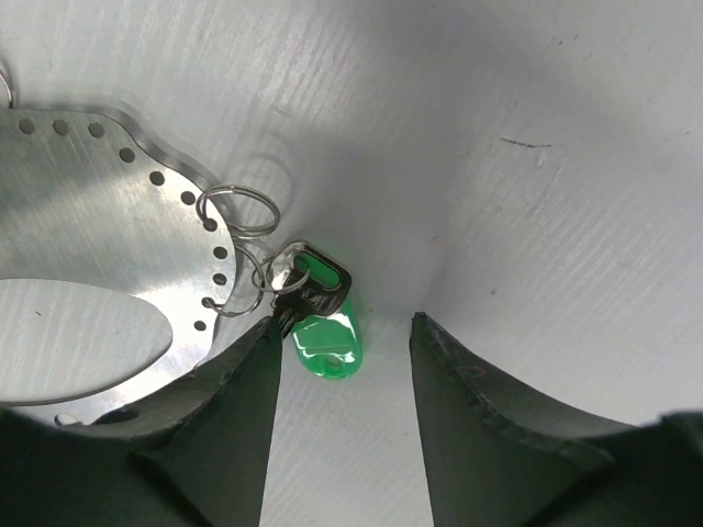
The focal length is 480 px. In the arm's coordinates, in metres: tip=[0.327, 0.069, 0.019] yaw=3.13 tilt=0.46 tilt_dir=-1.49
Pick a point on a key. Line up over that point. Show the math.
Key: at (319, 299)
Where the gripper would land: (345, 323)
Offset right in the picture ≈ -0.008 m
Offset up in the picture ≈ 0.009 m
Picture right, in the arm's axes = (cos(yaw), sin(yaw)) = (cos(3.13), sin(3.13)) = (-1.000, 0.012)
Picture up, in the arm's axes = (-sin(yaw), cos(yaw)) = (-0.012, -1.000)
Move = offset right × picture right + offset up × picture up = -0.008 × (-1.000, 0.012) + 0.009 × (-0.012, -1.000) = (0.008, -0.009) m
New position = tip + move = (0.327, 0.069) + (0.008, -0.009) = (0.335, 0.060) m
Distance to move = √(0.008² + (-0.009)²) = 0.012 m
Lined up already (within 0.02 m)? 0.012 < 0.02, so yes
